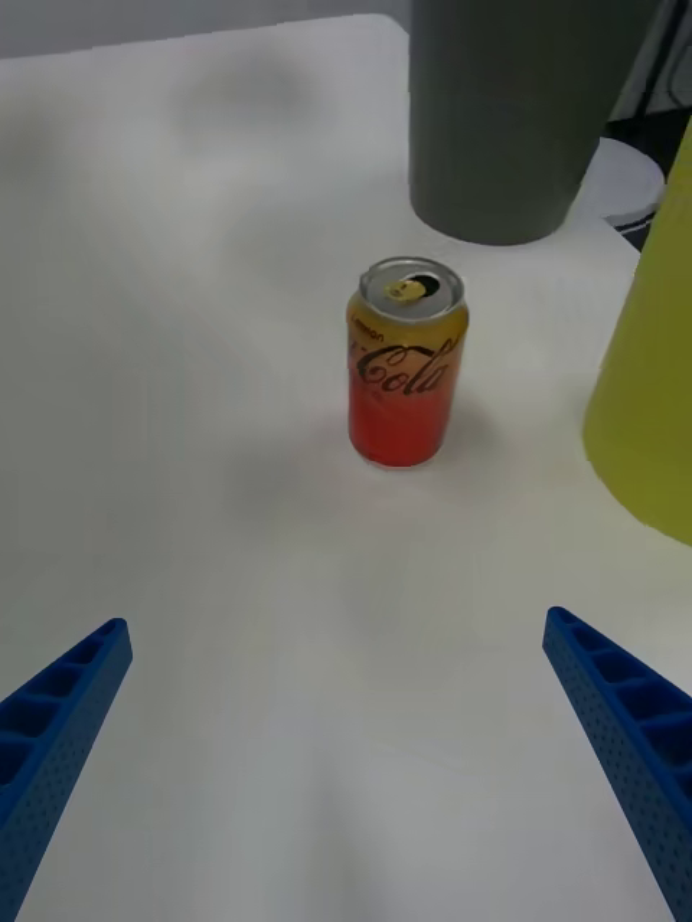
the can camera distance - 29.2 cm
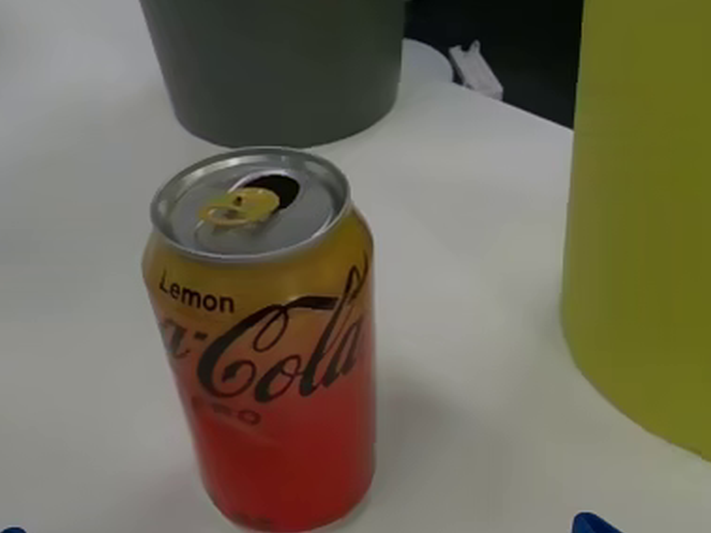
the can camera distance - 19.3 cm
